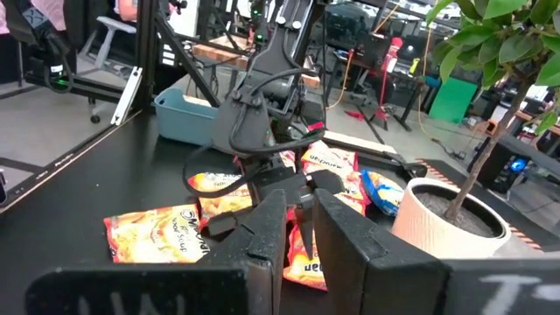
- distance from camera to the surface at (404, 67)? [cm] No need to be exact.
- It's about 455 centimetres away.
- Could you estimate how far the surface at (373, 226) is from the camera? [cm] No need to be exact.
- I'd estimate 8 centimetres.
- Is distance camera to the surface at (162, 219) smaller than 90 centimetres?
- yes
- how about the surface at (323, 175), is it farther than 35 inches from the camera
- no
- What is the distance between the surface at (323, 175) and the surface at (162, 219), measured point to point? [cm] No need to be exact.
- Just about 22 centimetres.
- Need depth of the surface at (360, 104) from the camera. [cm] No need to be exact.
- It's roughly 483 centimetres from the lens.
